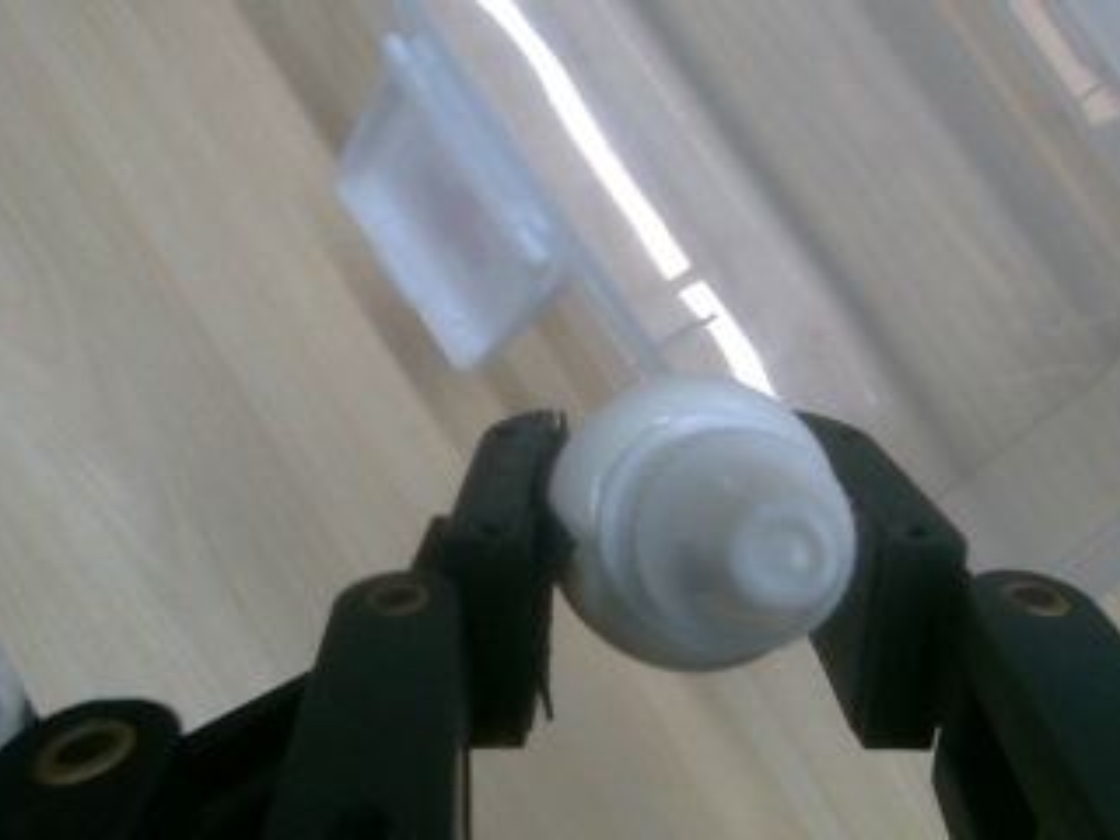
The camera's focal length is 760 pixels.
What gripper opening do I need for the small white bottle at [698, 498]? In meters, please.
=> 0.027 m
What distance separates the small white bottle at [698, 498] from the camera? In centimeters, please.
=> 7.0 cm
